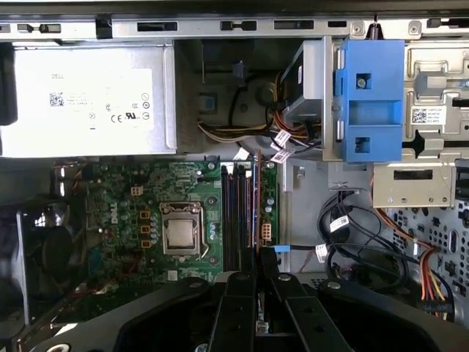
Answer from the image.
Operator: If a person described the processor socket as being to the left of the blue drive bracket here, did they make an error?
[a] no
[b] yes
Robot: [a] no
Operator: To bring the camera into contact with one of the processor socket or the blue drive bracket, which needs more travel?
[a] the blue drive bracket
[b] the processor socket
Robot: [b] the processor socket
Operator: Cropping slivers off the image's lower edge, which object is lost sooner, the blue drive bracket or the processor socket?
[a] the processor socket
[b] the blue drive bracket
Robot: [a] the processor socket
Operator: Suppose a robot labels objects in order along a horizontal pass, and the blue drive bracket gets a later label than the processor socket. Did it start at the left or right?
[a] right
[b] left
Robot: [b] left
Operator: In a depth map where nearer surfaces are rendered brighter, which of the blue drive bracket or the processor socket would appear brighter?
[a] the processor socket
[b] the blue drive bracket
Robot: [b] the blue drive bracket
